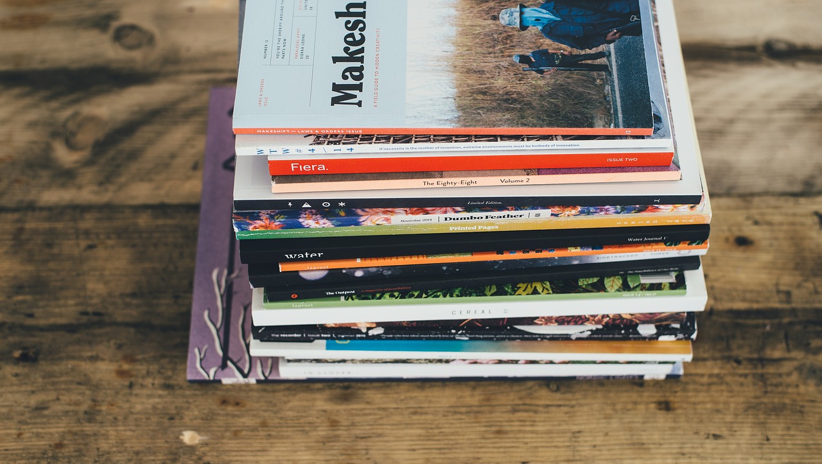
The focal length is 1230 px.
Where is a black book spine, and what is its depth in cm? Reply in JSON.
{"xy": [460, 244], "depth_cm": 64.5}
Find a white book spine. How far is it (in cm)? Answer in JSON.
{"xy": [485, 311], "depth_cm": 67.3}
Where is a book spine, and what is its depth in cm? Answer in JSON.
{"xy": [475, 224], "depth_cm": 63.7}
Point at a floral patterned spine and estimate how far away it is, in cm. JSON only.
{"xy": [391, 213], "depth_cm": 62.9}
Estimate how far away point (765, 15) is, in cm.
81.1
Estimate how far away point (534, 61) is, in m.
0.62
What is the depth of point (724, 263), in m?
0.74
